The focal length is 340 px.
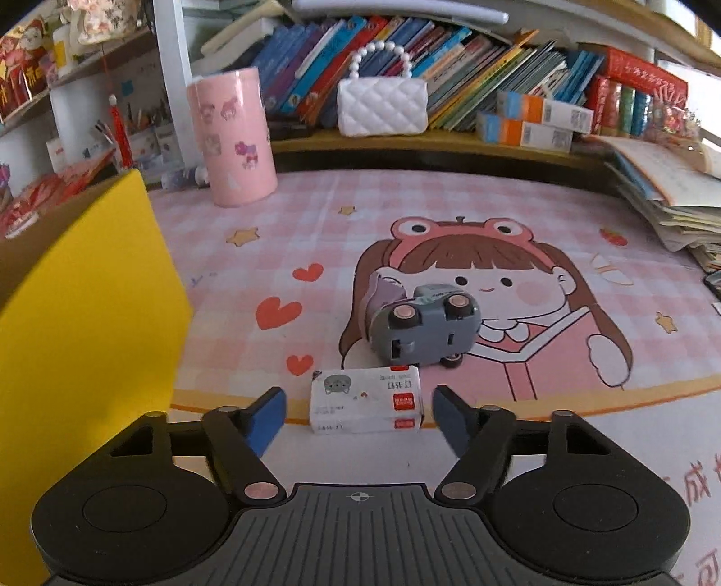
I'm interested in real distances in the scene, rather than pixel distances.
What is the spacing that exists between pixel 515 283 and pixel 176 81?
20.31 inches

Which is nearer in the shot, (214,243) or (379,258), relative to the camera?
(379,258)

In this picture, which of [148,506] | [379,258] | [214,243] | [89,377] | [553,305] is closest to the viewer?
[148,506]

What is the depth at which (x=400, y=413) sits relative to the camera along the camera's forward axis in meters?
0.155

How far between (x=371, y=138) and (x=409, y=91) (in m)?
0.088

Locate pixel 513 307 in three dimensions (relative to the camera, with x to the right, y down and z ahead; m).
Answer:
(0.109, -0.003, 0.225)

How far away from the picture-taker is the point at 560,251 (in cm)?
27.6

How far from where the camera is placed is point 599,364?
0.590ft

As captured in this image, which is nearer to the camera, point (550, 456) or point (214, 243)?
point (550, 456)

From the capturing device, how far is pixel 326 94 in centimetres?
42.4

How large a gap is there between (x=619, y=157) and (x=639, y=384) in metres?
0.279

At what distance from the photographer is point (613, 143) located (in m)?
0.291

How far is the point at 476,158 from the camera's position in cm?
43.9

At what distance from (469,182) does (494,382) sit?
0.996 ft

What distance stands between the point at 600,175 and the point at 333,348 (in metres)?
0.487

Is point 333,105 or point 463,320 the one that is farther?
point 333,105

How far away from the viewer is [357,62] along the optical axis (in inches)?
14.55

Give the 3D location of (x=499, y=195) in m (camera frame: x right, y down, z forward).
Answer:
(0.166, -0.139, 0.364)

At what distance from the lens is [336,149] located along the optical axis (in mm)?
480

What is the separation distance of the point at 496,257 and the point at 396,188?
0.167m

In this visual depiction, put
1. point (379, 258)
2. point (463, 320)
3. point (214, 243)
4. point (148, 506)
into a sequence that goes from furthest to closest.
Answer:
point (214, 243)
point (379, 258)
point (463, 320)
point (148, 506)

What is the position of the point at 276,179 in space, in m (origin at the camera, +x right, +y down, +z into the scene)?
(-0.110, -0.168, 0.398)

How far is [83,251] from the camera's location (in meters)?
0.109
